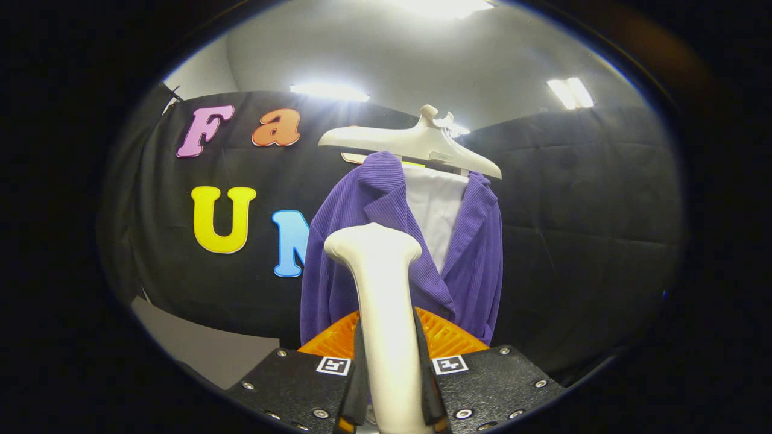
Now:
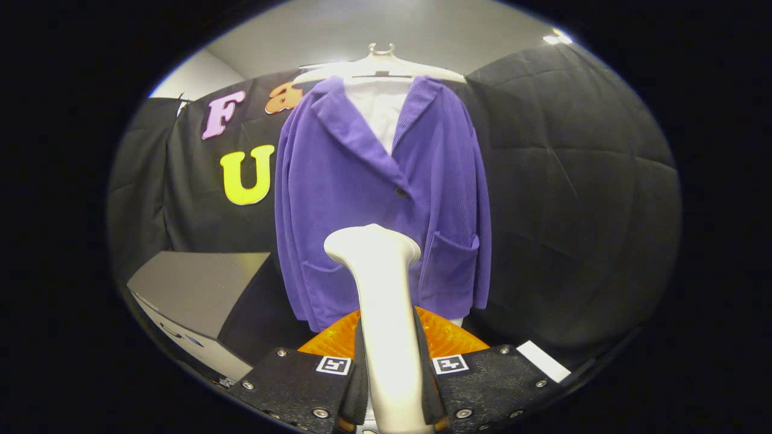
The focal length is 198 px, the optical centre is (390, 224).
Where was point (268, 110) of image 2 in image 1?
[254, 140]
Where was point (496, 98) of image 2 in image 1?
hidden
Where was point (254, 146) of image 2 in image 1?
[232, 185]
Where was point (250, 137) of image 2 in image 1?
[229, 171]
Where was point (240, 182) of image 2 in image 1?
[212, 225]
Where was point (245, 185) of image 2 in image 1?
[217, 231]
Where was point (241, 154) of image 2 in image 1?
[216, 191]
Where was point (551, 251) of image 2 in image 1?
[527, 315]
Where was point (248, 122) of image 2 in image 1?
[230, 150]
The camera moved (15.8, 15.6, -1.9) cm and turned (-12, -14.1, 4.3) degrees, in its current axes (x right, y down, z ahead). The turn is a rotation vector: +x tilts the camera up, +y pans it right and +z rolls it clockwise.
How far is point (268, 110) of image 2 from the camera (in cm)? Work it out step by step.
Same point in image 1: (254, 140)
Lens distortion: too large to triangulate
Depth ~ 69.8 cm
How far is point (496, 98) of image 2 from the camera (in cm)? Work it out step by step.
Same point in image 1: hidden, so can't triangulate
Depth ~ 60.3 cm
